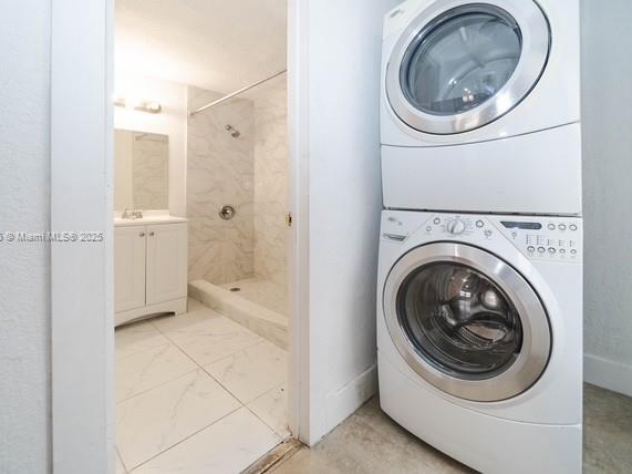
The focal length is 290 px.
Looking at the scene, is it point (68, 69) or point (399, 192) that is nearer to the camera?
point (68, 69)

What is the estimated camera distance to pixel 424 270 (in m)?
1.02

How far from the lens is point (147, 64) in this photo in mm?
2202

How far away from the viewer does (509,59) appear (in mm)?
942

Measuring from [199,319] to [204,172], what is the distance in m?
1.43

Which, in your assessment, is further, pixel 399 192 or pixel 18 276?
pixel 399 192

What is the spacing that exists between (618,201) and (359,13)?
1.46 m

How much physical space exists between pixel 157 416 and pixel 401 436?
3.26 ft

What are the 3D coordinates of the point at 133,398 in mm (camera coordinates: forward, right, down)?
(1285, -847, 744)

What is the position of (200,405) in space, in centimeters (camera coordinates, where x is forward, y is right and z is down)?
(125, -52, 75)

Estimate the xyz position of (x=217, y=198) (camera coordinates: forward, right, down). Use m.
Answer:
(2.94, -1.03, -0.40)

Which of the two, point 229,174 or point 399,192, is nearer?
point 399,192

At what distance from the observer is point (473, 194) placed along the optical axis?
95 cm

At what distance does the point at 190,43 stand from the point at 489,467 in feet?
8.73

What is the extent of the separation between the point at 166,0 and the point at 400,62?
1.35 metres

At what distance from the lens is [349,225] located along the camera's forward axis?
1.21m

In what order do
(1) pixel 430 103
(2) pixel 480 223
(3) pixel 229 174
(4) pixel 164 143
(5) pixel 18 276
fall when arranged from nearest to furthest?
1. (5) pixel 18 276
2. (2) pixel 480 223
3. (1) pixel 430 103
4. (4) pixel 164 143
5. (3) pixel 229 174

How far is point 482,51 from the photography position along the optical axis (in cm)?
102

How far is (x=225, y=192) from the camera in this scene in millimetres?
2997

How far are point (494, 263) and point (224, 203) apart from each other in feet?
8.66

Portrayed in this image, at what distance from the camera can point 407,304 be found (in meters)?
1.08

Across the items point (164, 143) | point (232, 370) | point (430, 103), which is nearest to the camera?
point (430, 103)

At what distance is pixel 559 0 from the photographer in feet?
2.71
